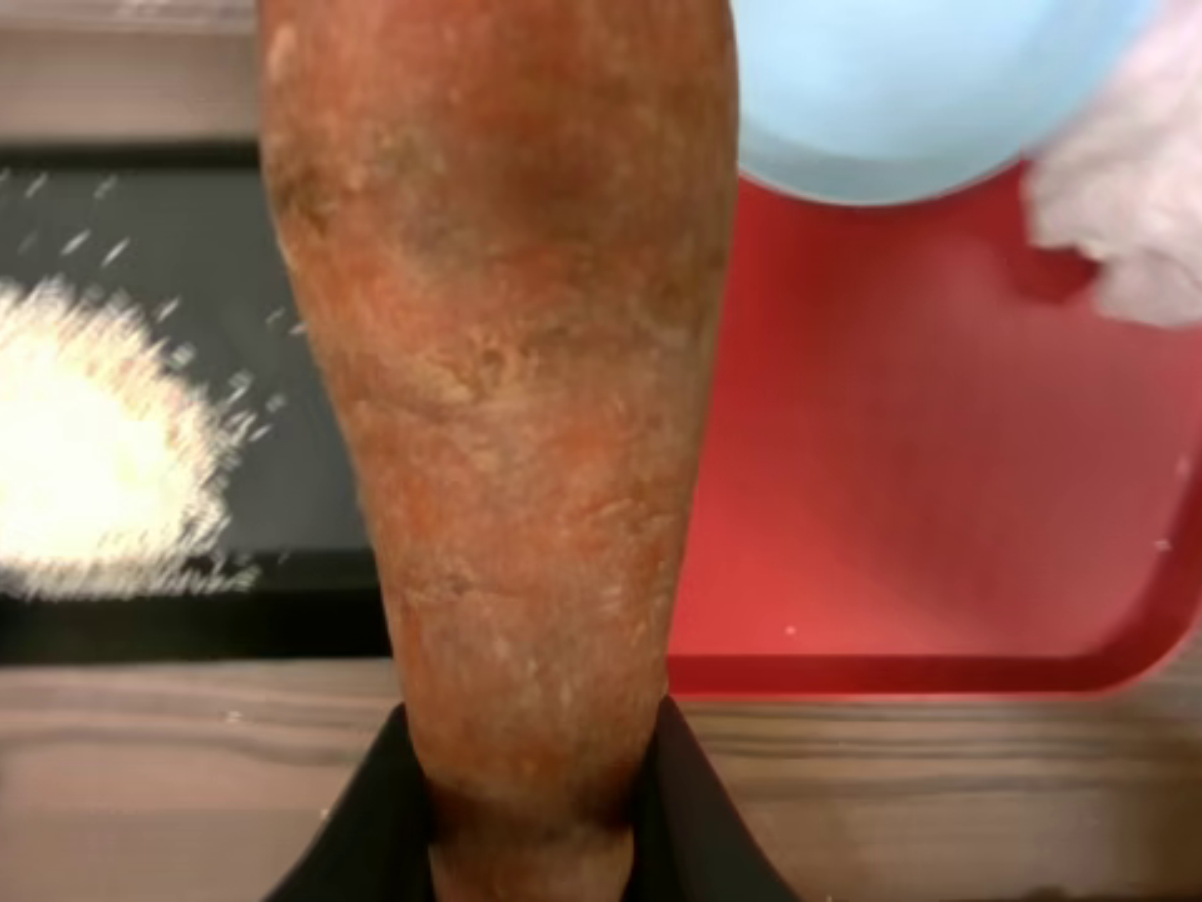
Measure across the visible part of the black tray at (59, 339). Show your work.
True size ≈ 18.9 cm
Edges: (57, 151), (63, 662)
Apparent size = √((63 - 57)² + (662 - 151)²) = 511 px
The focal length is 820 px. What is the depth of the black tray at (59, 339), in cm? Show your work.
Depth = focal length · true size / apparent size = 820 · 18.9 / 511 = 30.3 cm
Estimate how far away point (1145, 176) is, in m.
0.268
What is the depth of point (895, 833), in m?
0.413
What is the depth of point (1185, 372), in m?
0.332
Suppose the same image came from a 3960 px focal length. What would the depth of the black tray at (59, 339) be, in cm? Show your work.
Depth = focal length · true size / apparent size = 3960 · 18.9 / 511 = 146.5 cm
